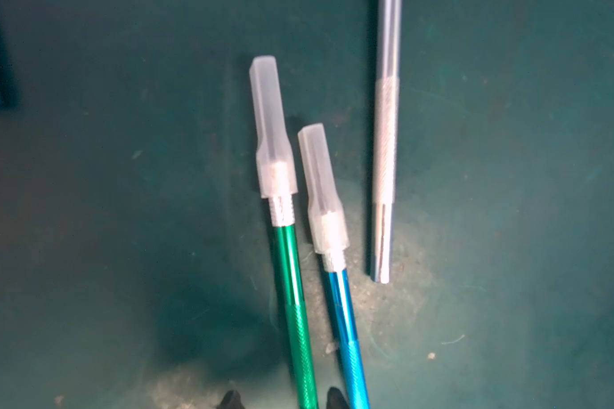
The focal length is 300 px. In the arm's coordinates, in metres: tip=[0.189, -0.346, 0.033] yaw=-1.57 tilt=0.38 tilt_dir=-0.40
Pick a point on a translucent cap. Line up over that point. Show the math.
Translucent cap: at (274, 157)
Where the gripper would land: (275, 350)
Offset right in the picture ≈ -0.001 m
Offset up in the picture ≈ 0.069 m
Picture right, in the arm's axes = (cos(yaw), sin(yaw)) = (cos(-1.57), sin(-1.57)) = (0.001, -1.000)
Picture up, in the arm's axes = (-sin(yaw), cos(yaw)) = (1.000, 0.001)
Move = offset right × picture right + offset up × picture up = -0.001 × (0.001, -1.000) + 0.069 × (1.000, 0.001) = (0.069, 0.001) m
Target = tip + move = (0.189, -0.346) + (0.069, 0.001) = (0.258, -0.345) m
Length of the move = √(0.069² + 0.001²) = 0.069 m
Lined up before moving (within 0.02 m)? 0.069 ≥ 0.02, so no
